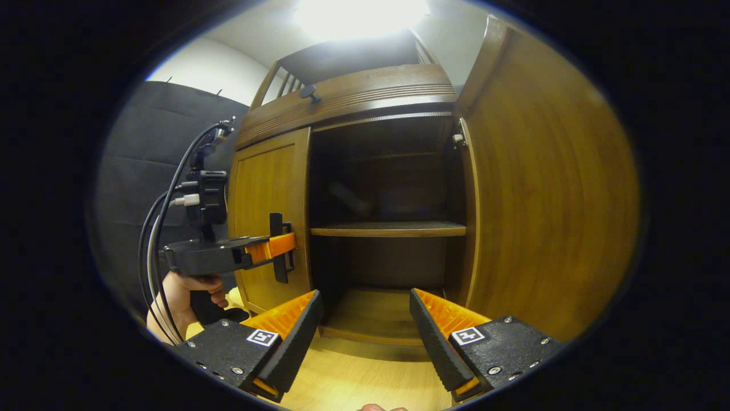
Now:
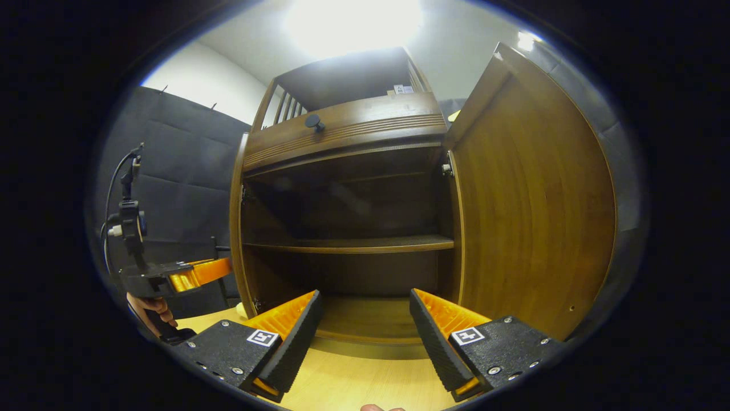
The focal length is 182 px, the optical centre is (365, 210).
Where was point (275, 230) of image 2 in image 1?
hidden
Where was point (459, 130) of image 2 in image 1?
[470, 93]
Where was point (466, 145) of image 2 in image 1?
[479, 110]
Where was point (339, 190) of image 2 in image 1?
[343, 170]
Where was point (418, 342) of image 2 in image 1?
[419, 342]
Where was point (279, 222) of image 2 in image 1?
hidden
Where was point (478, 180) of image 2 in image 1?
[498, 146]
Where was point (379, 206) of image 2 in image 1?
[385, 188]
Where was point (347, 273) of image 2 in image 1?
[349, 259]
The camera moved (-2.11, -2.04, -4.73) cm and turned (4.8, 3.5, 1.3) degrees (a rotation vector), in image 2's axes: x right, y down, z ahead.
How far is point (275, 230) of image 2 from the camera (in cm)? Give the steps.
Same point in image 1: hidden, so can't triangulate
Estimated depth ≈ 57.8 cm
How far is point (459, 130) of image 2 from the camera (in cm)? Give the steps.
Same point in image 1: (470, 93)
Lens distortion: too large to triangulate
Estimated depth ≈ 22.0 cm
